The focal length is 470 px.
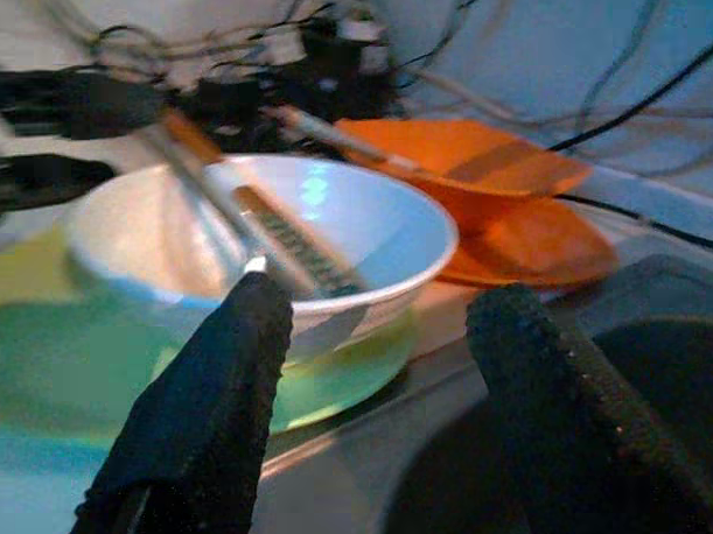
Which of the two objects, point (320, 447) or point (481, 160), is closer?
point (320, 447)

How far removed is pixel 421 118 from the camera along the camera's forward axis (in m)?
0.606

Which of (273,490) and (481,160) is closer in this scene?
(273,490)

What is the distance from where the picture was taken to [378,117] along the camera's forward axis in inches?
25.53

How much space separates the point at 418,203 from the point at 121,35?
58.3 cm

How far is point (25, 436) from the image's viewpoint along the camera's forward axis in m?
0.169

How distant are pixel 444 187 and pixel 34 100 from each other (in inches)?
8.44

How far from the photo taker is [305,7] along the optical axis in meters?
0.705

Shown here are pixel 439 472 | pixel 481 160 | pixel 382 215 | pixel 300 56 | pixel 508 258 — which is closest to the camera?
pixel 439 472

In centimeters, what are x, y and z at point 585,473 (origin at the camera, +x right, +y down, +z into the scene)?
(3.2, 2.9, 6.5)

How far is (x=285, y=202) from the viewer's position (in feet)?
0.875

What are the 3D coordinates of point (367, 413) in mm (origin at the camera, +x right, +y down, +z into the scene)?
(4, 62, 198)

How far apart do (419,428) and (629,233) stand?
0.301 meters

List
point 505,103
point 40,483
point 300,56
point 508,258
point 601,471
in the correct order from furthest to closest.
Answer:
point 300,56 → point 505,103 → point 508,258 → point 40,483 → point 601,471

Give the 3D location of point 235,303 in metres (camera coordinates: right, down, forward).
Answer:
(-0.022, 0.007, 0.085)

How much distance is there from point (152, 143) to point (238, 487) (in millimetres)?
211

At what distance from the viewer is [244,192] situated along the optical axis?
0.787 ft

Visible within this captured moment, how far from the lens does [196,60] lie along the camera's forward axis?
68.7 centimetres

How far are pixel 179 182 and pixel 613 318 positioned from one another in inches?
10.64

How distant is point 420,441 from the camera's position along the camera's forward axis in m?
0.195

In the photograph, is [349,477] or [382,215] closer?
[349,477]

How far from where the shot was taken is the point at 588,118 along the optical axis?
17.23 inches

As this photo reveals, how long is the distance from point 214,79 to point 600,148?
0.385 m
